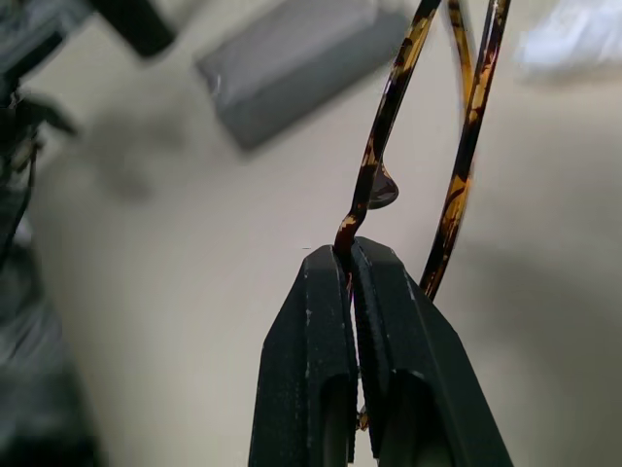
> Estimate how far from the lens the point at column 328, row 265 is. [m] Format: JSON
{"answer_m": 0.081}
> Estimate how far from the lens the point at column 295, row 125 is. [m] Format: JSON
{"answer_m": 0.290}
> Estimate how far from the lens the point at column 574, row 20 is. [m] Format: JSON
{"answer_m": 0.213}
